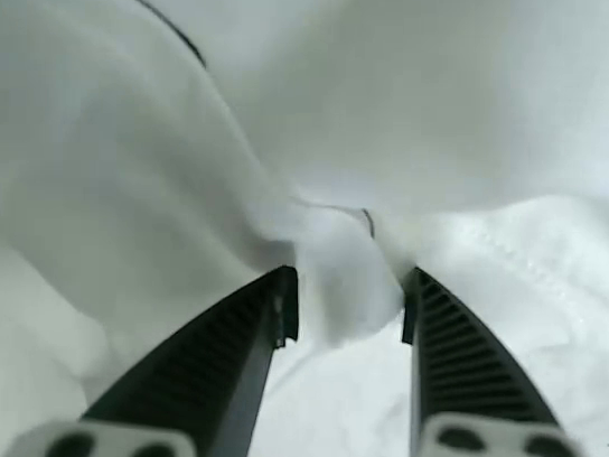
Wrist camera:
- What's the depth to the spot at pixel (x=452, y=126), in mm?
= 119
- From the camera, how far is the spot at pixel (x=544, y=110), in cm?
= 11.5
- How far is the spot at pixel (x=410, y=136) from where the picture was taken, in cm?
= 12.2
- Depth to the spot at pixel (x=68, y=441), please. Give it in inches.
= 3.0
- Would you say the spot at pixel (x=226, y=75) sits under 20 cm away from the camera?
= Yep.
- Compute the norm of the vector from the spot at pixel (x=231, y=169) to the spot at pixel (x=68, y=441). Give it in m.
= 0.076
